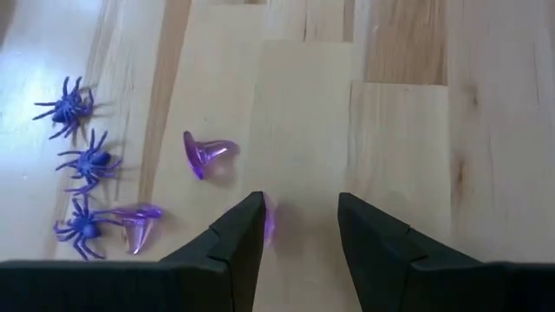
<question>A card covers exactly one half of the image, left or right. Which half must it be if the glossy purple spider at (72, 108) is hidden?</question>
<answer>Left.</answer>
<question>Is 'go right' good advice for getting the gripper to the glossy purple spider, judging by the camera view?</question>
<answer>No.</answer>
